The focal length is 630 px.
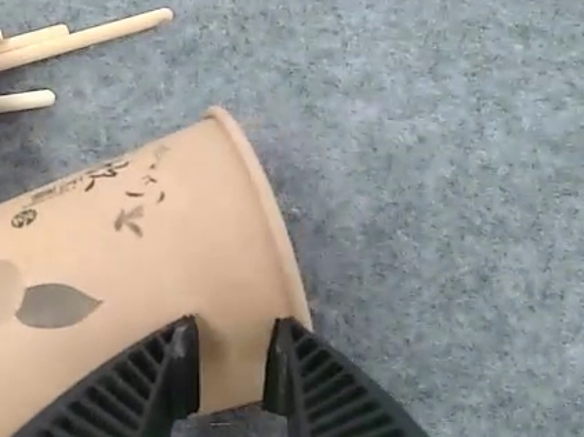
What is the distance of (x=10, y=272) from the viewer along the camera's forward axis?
0.446ft

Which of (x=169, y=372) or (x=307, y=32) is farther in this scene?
(x=307, y=32)

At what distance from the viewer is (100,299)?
0.14 m

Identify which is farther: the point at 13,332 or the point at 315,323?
the point at 315,323

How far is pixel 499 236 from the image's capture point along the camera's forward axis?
0.748 feet

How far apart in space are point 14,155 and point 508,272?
17.5cm

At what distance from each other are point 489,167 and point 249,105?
0.300 feet

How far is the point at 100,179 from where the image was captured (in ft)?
0.49

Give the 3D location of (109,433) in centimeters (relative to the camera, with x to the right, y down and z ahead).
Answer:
(-2.9, 3.4, 9.6)

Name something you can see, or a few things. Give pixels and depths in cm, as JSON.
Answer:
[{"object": "outermost cup", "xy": [65, 299], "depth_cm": 13.5}]

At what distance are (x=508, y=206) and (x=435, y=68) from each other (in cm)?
6.3

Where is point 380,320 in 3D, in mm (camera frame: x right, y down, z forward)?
(28, 33, 206)

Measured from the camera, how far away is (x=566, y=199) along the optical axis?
0.24 m

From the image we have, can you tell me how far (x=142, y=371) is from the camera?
0.11m

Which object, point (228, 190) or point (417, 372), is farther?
point (417, 372)

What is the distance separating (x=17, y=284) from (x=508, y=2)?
0.776 feet

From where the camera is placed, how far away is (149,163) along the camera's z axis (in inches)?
5.84

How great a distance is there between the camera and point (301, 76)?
0.24 meters
